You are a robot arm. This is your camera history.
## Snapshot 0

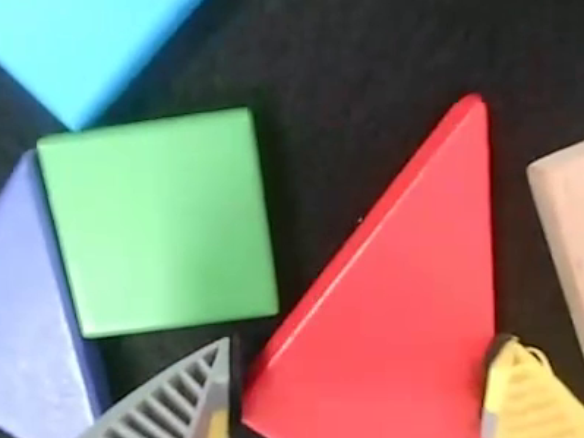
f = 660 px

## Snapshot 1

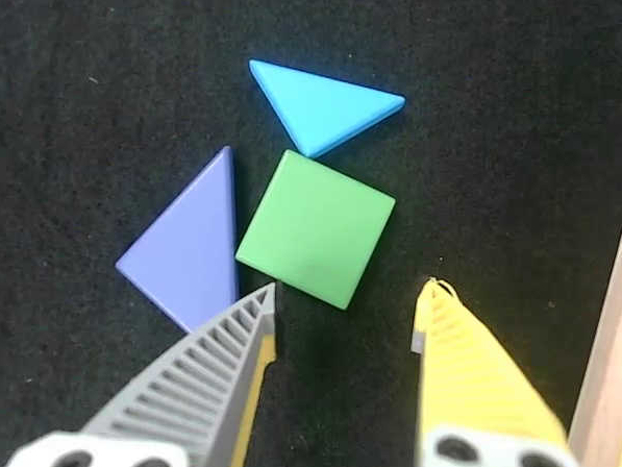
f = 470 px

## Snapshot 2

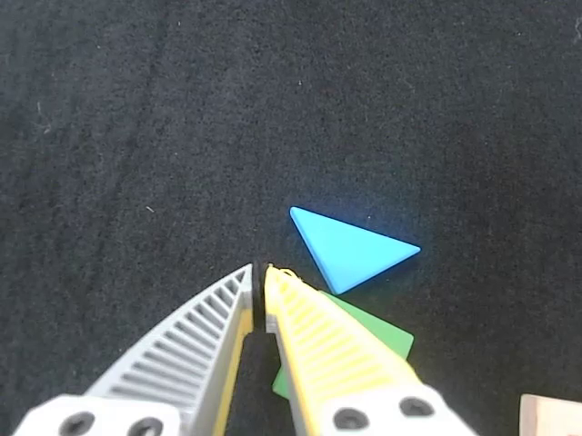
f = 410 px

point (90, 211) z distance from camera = 14.7 cm
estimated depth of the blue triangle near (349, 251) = 14.0 cm
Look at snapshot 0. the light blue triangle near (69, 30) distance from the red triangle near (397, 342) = 7.0 cm
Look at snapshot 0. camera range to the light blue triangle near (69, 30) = 9.8 cm
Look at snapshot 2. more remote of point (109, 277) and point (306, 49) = Point (306, 49)
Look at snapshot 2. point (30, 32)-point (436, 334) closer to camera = Point (436, 334)
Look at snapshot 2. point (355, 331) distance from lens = 9.5 cm
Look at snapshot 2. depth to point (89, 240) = 14.4 cm
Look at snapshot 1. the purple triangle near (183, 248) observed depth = 13.2 cm
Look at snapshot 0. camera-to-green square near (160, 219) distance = 10.4 cm
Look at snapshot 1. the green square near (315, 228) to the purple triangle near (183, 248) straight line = 3.7 cm
